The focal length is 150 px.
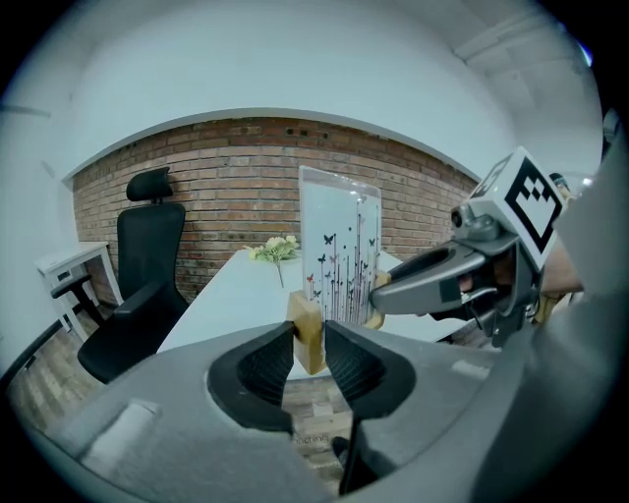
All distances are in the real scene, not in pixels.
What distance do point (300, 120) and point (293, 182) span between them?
0.357 m

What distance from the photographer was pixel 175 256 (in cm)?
57.1

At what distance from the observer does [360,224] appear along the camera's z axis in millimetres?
125

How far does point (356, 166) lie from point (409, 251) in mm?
725

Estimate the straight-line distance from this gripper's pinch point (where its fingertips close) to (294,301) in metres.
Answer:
0.026

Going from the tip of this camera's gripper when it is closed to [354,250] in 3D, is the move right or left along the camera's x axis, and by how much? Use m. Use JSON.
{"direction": "right", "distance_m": 0.026}

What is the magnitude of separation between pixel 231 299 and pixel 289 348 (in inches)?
12.33

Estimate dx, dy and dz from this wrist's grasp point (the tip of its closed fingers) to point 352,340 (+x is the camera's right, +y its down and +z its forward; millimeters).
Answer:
(16, 1, -30)

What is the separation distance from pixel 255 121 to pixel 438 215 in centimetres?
142.9

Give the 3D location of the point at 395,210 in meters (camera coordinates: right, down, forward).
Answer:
(0.548, -0.262, 0.897)

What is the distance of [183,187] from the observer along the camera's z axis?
65.2 cm

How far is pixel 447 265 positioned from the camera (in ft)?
0.282

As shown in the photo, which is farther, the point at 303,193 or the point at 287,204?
the point at 287,204

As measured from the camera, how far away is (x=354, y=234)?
122 mm

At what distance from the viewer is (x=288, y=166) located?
72.6 centimetres

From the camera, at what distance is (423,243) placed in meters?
1.015

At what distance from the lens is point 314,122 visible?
2.191ft

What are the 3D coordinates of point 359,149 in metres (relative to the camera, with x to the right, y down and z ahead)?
(0.268, -0.585, 0.749)

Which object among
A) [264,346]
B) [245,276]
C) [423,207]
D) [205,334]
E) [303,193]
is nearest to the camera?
[264,346]

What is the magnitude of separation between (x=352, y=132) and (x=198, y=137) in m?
0.880

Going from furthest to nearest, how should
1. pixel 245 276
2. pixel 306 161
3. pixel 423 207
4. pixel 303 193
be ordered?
1. pixel 423 207
2. pixel 306 161
3. pixel 245 276
4. pixel 303 193

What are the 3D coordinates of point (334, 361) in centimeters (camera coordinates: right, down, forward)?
(1.6, 8.4, 9.6)

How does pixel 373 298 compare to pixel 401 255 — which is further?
pixel 401 255

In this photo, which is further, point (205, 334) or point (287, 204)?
point (287, 204)

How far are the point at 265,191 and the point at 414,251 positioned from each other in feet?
3.668

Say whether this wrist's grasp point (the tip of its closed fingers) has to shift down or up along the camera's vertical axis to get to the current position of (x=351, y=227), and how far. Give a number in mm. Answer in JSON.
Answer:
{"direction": "up", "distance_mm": 72}

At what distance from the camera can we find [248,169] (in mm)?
696
